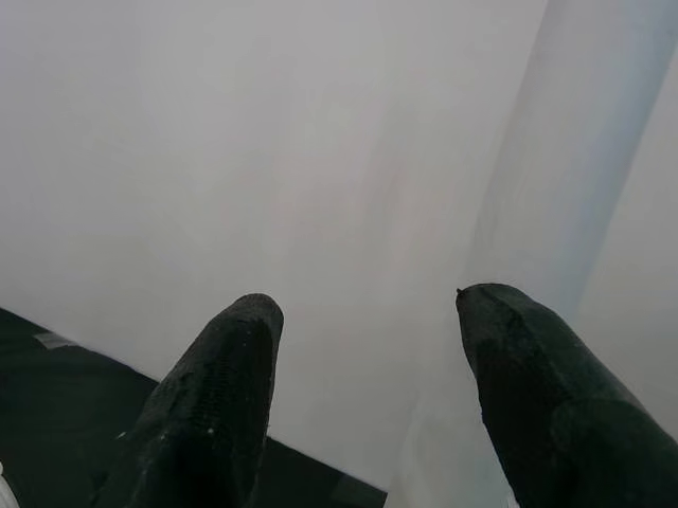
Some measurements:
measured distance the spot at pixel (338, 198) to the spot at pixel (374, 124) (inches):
3
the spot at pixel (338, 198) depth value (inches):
14
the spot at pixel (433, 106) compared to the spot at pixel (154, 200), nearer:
spot at pixel (433, 106)
